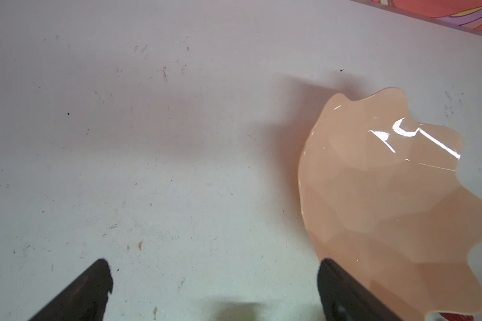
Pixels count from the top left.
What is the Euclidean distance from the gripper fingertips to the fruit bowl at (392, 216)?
About 32.3 centimetres.
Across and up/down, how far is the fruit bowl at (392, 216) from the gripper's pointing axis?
24.8 centimetres to the right, 12.4 centimetres down.
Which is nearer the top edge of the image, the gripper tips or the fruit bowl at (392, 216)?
The fruit bowl at (392, 216).
